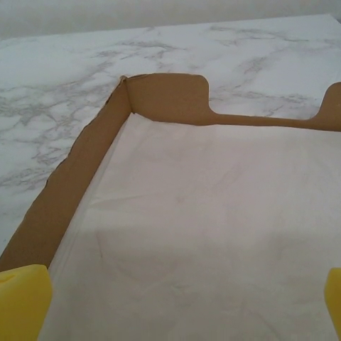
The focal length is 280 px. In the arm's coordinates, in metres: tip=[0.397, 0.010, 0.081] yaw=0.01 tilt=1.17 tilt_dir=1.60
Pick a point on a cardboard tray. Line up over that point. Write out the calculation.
Cardboard tray: pixel (65, 191)
Where the gripper would land: (191, 320)
Gap right in the picture ≈ -0.067 m
Gap up in the picture ≈ 0.058 m
Picture right, in the arm's axes = (cos(yaw), sin(yaw)) = (cos(0.01), sin(0.01)) = (1.000, 0.010)
Picture up, in the arm's axes = (-sin(yaw), cos(yaw)) = (-0.010, 1.000)
Move = gap right × picture right + gap up × picture up = -0.067 × (1.000, 0.010) + 0.058 × (-0.010, 1.000) = (-0.068, 0.057) m
New position = tip + move = (0.397, 0.010) + (-0.068, 0.057) = (0.329, 0.067) m
Length of the move = √((-0.068)² + 0.057²) = 0.089 m
Lined up already (within 0.02 m)? 0.089 ≥ 0.02, so no
